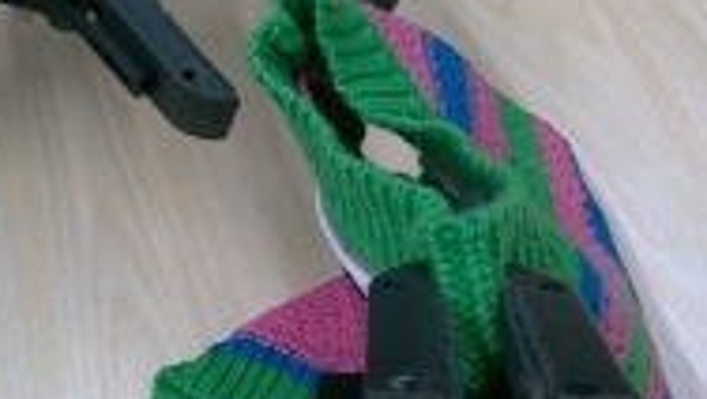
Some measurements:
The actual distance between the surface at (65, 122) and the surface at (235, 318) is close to 11.8 centimetres.
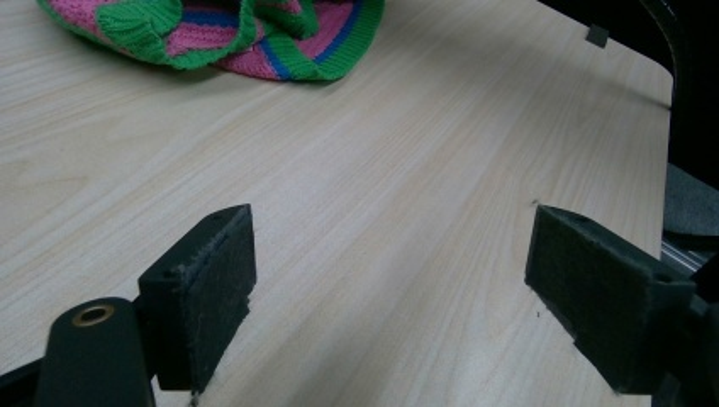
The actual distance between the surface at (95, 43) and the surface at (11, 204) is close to 10.8 centimetres.
